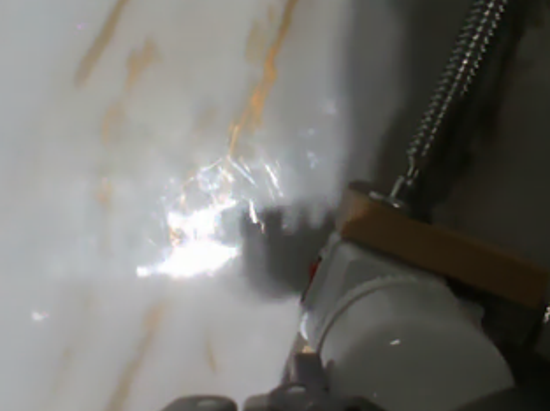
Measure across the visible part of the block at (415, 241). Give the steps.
Physical size ≈ 7.4 cm
Edges: (342, 213), (546, 291)
Apparent size = √((546 − 342)² + (291 − 213)²) = 218 px
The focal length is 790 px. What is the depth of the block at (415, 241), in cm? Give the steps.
Depth = focal length × physical size ÷ apparent size = 790 × 7.4 ÷ 218 = 26.8 cm
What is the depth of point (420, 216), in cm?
28.9
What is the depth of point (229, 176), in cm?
30.7
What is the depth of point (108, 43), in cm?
30.3
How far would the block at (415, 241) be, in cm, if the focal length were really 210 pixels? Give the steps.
Depth = focal length × physical size ÷ apparent size = 210 × 7.4 ÷ 218 = 7.1 cm
